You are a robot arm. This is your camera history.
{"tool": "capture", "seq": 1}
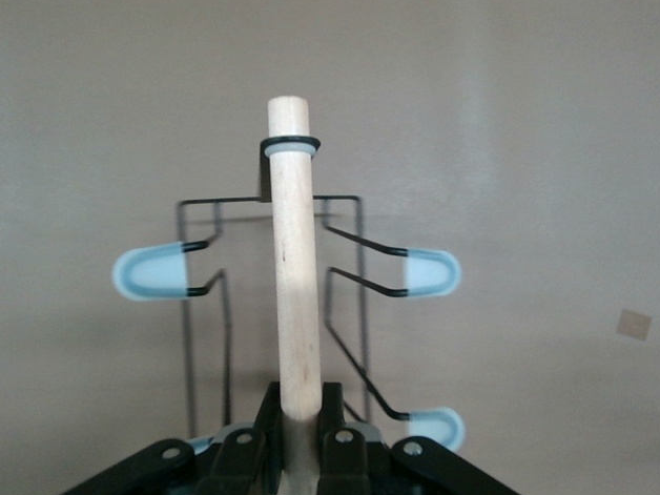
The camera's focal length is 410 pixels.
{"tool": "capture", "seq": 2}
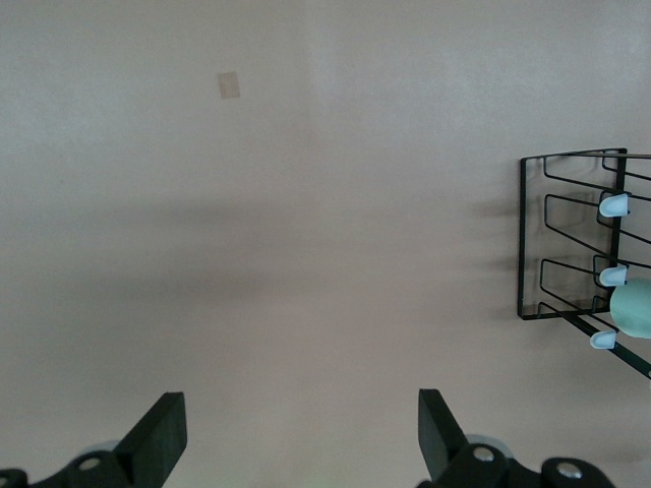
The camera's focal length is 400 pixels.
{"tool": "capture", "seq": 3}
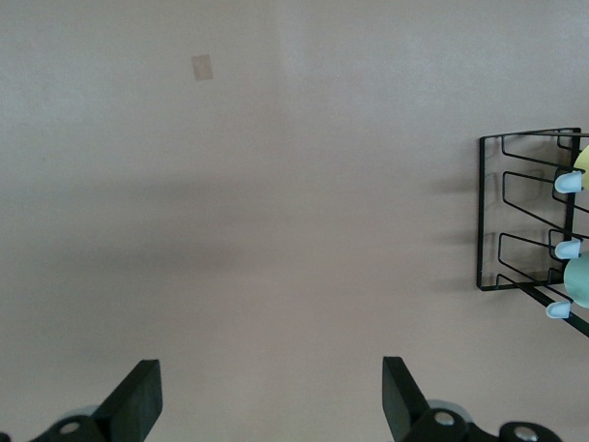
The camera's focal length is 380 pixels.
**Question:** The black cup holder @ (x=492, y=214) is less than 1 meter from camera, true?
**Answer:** yes

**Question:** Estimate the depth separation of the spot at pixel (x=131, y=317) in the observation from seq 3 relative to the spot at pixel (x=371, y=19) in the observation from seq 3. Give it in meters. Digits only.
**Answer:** 0.10

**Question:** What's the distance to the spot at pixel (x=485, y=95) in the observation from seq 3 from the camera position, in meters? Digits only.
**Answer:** 0.49

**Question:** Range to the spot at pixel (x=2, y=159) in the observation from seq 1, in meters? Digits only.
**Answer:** 0.35

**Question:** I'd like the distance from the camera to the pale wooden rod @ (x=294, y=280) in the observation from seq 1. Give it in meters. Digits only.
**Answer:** 0.13

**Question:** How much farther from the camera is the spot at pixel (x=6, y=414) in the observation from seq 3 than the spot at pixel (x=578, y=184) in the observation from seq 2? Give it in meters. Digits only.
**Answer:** 0.10

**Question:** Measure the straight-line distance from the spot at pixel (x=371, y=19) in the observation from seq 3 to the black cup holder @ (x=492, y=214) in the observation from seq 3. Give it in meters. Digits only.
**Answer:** 0.31

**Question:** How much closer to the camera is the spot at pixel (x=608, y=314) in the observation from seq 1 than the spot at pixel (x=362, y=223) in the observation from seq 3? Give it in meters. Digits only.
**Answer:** 0.16

